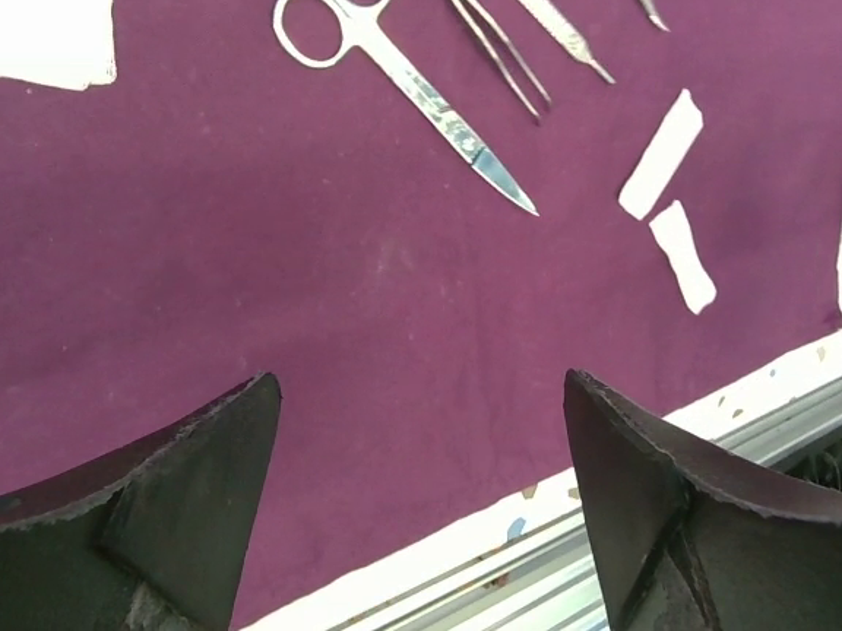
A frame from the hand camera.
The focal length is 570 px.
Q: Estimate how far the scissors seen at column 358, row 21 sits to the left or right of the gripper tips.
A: Left: 26 mm.
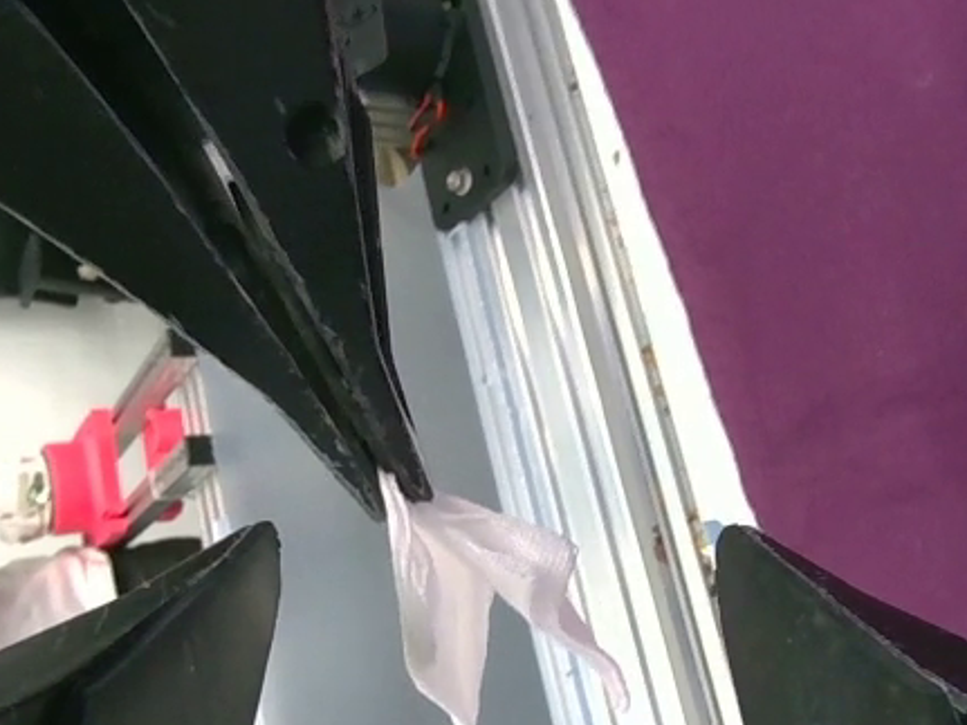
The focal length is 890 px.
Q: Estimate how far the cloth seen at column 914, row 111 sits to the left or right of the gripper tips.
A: Right: 131 mm.
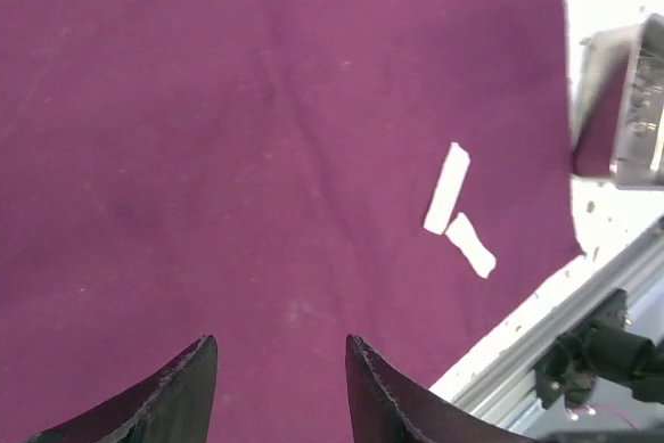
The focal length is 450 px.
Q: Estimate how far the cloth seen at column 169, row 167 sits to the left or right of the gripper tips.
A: Left: 62 mm.
